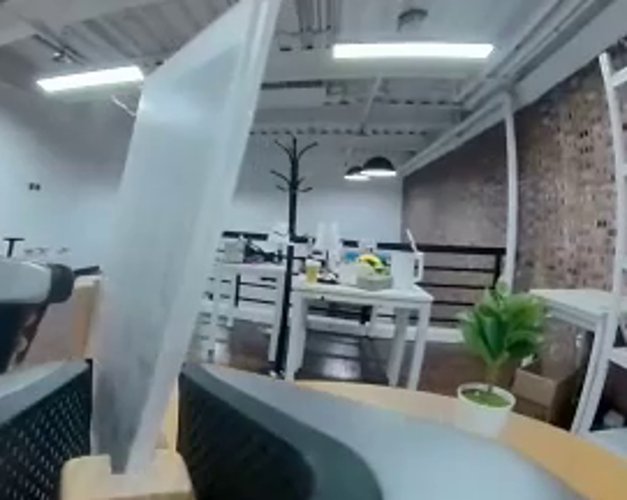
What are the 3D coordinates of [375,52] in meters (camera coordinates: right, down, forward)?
(0.566, -1.439, 2.575)

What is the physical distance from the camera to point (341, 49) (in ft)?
8.261

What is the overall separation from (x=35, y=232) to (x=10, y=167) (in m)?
1.013

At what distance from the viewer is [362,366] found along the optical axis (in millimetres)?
3143

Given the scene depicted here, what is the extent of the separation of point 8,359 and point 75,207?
5.351 m

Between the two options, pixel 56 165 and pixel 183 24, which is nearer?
pixel 183 24

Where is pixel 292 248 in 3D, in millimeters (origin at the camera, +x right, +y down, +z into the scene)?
(-142, -7, 2580)

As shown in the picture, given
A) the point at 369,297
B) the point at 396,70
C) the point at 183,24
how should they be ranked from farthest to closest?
the point at 396,70, the point at 183,24, the point at 369,297

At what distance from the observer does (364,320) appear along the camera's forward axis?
13.532ft

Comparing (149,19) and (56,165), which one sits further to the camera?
(56,165)

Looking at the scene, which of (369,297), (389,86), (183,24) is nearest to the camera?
(369,297)

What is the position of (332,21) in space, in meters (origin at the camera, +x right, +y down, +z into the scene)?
(0.331, -2.090, 3.072)

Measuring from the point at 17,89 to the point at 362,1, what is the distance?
3966 mm

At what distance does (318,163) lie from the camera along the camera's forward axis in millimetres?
5702

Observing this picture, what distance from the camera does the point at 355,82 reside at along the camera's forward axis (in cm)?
430.2

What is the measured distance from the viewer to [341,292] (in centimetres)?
223.9

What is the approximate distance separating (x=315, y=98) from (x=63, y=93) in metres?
3.356

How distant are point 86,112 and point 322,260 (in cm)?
438.9

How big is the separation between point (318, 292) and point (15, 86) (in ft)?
13.405

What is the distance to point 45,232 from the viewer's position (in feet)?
12.422

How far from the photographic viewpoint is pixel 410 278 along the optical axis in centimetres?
240.5

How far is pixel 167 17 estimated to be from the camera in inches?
104.59
